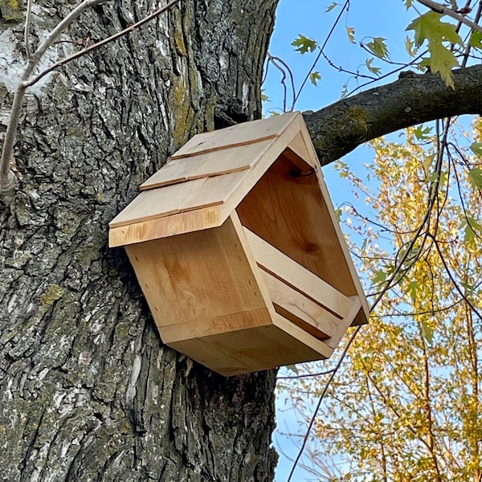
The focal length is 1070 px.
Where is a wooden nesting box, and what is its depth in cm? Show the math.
Pixel: (244, 251)
Edge pixels: (201, 135), (285, 364)
Size in pixels = sqrt((285 - 201)^2 + (364 - 135)^2) = 244 px
Real size ≈ 32.8 cm
Distance = focal length * real size / size in pixels = 1070 * 32.8 / 244 = 143.8 cm
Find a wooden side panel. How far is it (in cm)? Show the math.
Pixel: (336, 226)
Edge pixels: (303, 121), (367, 322)
Size in pixels = sqrt((367 - 303)^2 + (322 - 121)^2) = 211 px
Real size ≈ 32.4 cm
Distance = focal length * real size / size in pixels = 1070 * 32.4 / 211 = 164.3 cm
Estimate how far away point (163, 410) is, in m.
1.43
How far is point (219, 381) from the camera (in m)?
1.55
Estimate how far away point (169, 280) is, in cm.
142.0
